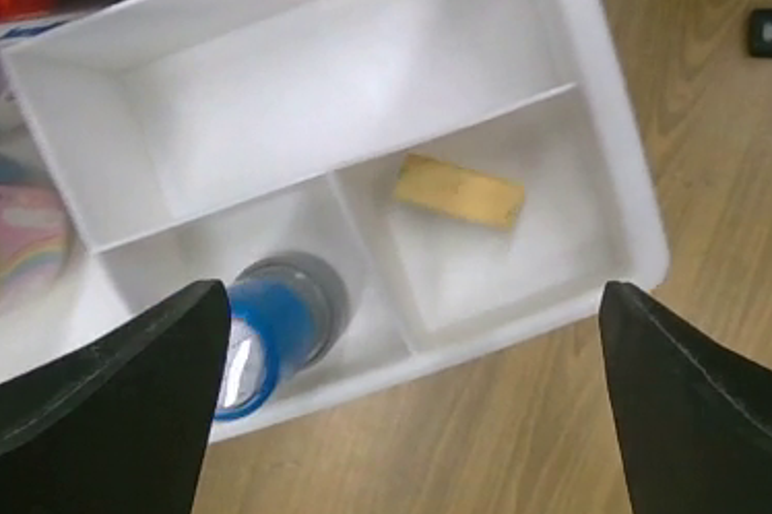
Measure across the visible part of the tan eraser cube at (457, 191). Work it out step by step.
True size ≈ 3.3 cm
Endpoints: (401, 175), (519, 210)
Size in pixels = √((519 − 401)² + (210 − 175)²) = 123 px
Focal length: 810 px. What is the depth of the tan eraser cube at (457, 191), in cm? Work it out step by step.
Distance = focal length × true size / size in pixels = 810 × 3.3 / 123 = 21.7 cm
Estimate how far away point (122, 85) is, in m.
0.238
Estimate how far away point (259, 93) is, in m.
0.236
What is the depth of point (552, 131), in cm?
22.2
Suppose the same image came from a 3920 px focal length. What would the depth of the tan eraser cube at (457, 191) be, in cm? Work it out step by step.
Distance = focal length × true size / size in pixels = 3920 × 3.3 / 123 = 105.2 cm
